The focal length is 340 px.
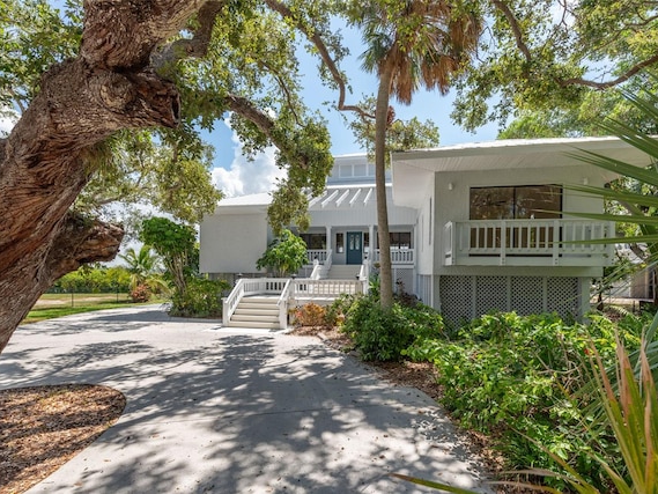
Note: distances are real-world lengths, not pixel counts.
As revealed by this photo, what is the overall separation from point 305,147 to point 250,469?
6.94 meters

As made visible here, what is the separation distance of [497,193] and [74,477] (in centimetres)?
1068

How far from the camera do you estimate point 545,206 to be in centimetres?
1007

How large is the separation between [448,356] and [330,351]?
466 cm

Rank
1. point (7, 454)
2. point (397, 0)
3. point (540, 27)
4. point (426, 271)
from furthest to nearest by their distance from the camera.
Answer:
point (426, 271)
point (540, 27)
point (397, 0)
point (7, 454)

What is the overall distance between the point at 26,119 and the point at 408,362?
7.53 metres

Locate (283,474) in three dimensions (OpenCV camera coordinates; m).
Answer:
(-0.48, 2.41, 3.64)

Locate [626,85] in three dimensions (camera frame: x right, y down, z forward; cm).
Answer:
(1019, -555, 1169)

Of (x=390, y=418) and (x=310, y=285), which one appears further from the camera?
(x=310, y=285)

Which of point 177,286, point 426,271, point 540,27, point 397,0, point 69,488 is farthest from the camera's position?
point 177,286

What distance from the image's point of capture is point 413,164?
31.7 feet

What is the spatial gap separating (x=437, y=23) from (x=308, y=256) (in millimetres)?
13350

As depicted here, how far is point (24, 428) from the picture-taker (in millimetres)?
4771

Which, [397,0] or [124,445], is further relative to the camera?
[397,0]

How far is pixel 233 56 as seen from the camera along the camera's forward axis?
818cm

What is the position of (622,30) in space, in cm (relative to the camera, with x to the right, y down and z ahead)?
(672, -494, 780)

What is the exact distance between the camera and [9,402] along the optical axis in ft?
18.8

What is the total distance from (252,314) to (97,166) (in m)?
9.68

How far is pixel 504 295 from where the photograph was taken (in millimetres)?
9970

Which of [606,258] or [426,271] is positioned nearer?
[606,258]

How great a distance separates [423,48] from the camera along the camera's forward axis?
7.28m

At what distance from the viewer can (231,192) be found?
23.4 m

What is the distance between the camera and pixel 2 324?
4246mm
